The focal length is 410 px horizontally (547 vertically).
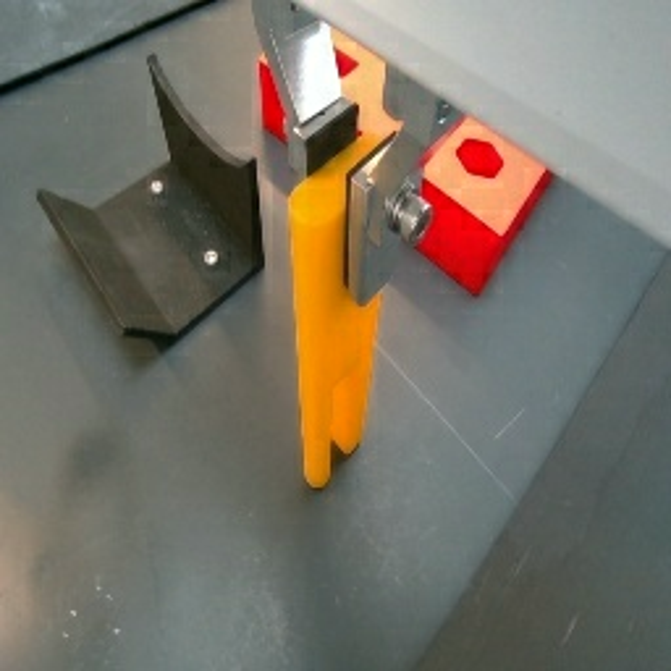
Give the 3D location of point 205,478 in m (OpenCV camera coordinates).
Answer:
(-0.072, 0.063, 0.240)

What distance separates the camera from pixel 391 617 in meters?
0.214

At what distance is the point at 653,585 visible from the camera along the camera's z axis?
6.61 inches

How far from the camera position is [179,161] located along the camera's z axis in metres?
0.328

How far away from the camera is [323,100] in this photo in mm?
135

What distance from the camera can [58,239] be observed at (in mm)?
312

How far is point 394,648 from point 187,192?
0.282 meters

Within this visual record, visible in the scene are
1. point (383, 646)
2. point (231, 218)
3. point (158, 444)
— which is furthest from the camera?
point (231, 218)

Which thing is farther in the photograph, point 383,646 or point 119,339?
point 119,339

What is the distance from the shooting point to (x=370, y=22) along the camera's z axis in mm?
82

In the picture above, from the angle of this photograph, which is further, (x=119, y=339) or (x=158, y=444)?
(x=119, y=339)

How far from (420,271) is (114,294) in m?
0.215

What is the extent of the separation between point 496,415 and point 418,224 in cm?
18.1

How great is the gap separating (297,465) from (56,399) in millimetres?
156

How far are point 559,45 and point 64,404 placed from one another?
0.942ft

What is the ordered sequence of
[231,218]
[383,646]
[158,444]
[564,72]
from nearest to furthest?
[564,72]
[383,646]
[158,444]
[231,218]

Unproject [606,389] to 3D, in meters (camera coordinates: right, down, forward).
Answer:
(0.179, 0.026, 0.259)

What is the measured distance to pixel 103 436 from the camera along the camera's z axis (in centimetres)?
24.8

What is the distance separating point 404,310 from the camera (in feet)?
0.982

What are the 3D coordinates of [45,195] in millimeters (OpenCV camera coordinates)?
(-196, -73, 281)

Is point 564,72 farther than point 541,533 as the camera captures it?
No

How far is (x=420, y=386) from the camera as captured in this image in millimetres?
273

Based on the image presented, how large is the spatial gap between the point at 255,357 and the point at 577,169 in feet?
0.759
